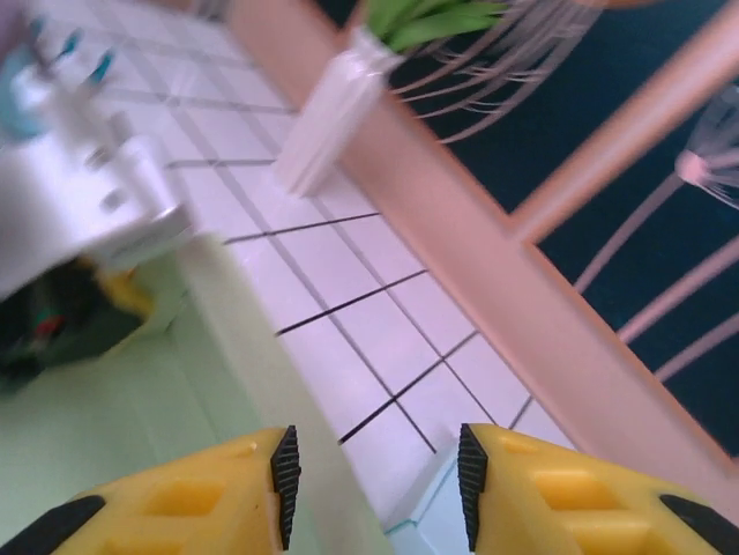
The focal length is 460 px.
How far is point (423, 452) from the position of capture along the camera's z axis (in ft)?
1.267

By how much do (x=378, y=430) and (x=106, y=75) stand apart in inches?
17.26

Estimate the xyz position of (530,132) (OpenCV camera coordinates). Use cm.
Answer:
(18.6, -17.2, 52.2)

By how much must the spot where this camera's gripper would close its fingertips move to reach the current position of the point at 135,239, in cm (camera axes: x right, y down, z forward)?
(-9.2, -5.1, 8.1)

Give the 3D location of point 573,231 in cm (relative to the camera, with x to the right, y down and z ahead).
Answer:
(23.3, -5.8, 51.8)

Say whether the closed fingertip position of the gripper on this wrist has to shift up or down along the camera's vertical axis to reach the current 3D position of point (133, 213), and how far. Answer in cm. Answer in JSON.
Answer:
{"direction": "up", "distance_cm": 6.0}

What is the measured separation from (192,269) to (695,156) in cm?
47.6

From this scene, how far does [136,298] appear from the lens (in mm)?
242

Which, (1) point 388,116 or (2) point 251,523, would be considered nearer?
(2) point 251,523

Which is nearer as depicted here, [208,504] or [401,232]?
[208,504]

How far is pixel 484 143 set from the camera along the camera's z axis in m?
0.554

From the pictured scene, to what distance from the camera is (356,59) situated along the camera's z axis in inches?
16.89

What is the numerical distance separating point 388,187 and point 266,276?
286 mm

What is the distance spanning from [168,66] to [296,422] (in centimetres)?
50.3

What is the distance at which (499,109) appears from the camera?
535 mm

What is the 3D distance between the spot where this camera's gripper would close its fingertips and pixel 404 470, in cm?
29.4

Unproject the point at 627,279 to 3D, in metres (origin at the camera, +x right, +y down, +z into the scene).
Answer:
(0.283, -0.003, 0.496)

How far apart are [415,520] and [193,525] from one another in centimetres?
26.5

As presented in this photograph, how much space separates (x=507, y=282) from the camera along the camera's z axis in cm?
57.1

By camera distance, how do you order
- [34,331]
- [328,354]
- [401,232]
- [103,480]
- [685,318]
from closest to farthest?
[34,331] < [103,480] < [328,354] < [685,318] < [401,232]

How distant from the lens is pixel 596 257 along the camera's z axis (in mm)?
509

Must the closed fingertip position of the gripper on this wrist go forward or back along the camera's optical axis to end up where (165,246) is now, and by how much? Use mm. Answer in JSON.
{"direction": "forward", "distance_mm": 97}

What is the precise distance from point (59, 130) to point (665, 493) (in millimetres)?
197

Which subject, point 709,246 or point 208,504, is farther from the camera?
point 709,246

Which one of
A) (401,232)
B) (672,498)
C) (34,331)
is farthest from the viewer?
(401,232)

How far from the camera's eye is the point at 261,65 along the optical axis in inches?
27.29

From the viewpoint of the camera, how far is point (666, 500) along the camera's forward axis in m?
0.060
